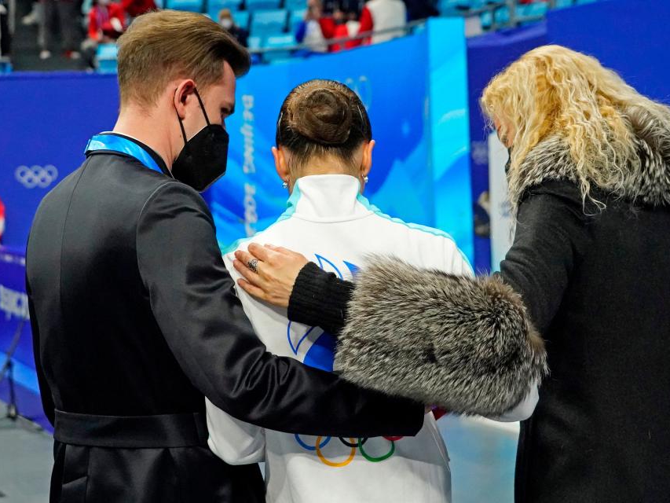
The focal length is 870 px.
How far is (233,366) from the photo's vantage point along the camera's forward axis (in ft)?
4.50

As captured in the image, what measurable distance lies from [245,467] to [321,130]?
64 centimetres

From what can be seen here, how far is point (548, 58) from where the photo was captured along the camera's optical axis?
1.65 metres

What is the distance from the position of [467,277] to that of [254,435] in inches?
18.7

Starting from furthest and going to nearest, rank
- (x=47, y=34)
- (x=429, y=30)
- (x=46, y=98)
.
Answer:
(x=47, y=34)
(x=46, y=98)
(x=429, y=30)

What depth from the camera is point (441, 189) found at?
313 inches

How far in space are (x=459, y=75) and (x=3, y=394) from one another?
4.73 m

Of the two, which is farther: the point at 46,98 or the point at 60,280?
the point at 46,98

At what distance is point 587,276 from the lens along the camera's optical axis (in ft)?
5.05

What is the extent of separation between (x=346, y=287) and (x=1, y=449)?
4.68 m

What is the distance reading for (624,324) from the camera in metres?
1.55

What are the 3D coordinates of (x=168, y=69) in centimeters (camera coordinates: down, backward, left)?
(-34, -164, 31)

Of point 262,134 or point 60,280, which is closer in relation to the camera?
point 60,280

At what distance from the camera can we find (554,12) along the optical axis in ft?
19.0

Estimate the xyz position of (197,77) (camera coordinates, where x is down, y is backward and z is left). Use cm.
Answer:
(-33, -166, 26)

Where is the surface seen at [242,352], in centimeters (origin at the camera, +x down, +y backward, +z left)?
(16, -138, 15)

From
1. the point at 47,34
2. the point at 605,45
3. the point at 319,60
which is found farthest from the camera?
the point at 47,34

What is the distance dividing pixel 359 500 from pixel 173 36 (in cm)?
91

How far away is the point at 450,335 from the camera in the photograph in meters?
1.38

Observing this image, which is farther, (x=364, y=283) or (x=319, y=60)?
(x=319, y=60)

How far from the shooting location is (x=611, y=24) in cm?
542

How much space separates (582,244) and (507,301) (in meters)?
0.22

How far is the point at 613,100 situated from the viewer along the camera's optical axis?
1622 mm
